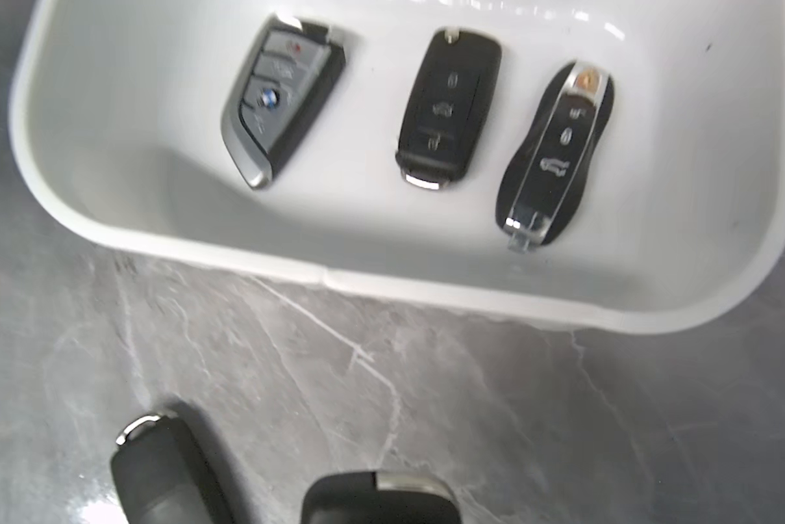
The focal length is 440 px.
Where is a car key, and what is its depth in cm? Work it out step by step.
Location: (545, 176)
Edge pixels: (523, 142), (587, 174)
Size in the image = √((587 − 523)² + (174 − 142)²) = 72 px
Actual size ≈ 2.8 cm
Depth = focal length × actual size ÷ size in the image = 440 × 2.8 ÷ 72 = 17.1 cm
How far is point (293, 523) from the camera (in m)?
0.180
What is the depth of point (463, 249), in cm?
18.9
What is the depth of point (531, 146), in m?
0.178
